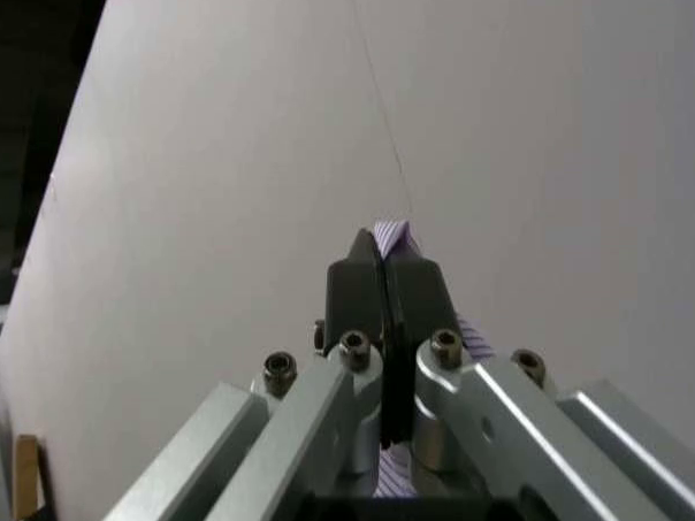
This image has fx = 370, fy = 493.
Between pixel (175, 140) and pixel (402, 128), what's the distance? In cm, please.
70.1 centimetres
Range to pixel (402, 128)? In cm, please.
55.2 centimetres
Report the depth difference of pixel (554, 194) with respect to pixel (659, 53). In cm, please.
7.0 centimetres
For this image, determine the depth of pixel (574, 319). In cm, please.
41.1 centimetres
